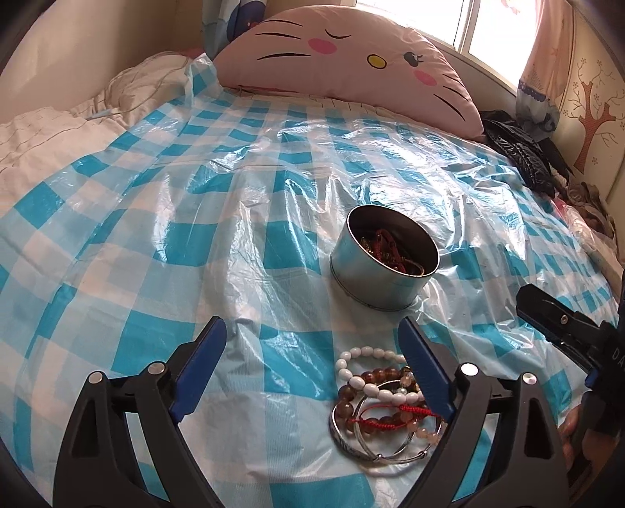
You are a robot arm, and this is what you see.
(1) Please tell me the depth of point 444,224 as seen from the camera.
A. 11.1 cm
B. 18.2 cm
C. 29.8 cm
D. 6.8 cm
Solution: C. 29.8 cm
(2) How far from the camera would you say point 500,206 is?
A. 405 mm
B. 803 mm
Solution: A. 405 mm
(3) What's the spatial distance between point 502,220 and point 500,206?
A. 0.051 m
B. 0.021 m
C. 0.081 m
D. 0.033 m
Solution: C. 0.081 m
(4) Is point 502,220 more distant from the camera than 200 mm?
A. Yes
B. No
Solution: A. Yes
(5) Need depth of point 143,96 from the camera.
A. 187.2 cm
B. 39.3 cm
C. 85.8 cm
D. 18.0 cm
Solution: B. 39.3 cm
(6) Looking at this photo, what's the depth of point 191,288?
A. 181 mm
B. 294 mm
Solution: A. 181 mm
